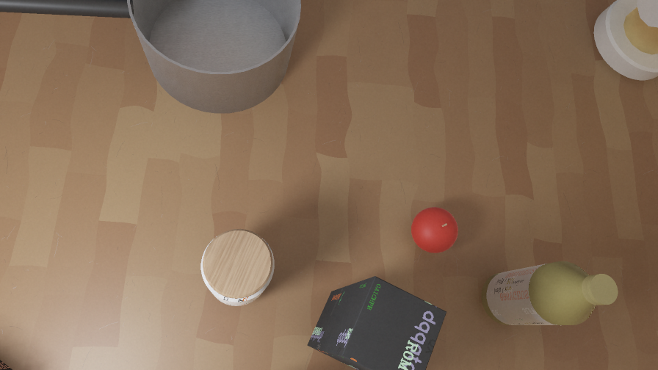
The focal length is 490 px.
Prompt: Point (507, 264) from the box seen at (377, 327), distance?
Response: 334 mm

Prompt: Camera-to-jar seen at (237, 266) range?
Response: 475 mm

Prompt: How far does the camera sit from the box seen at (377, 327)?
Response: 412 mm

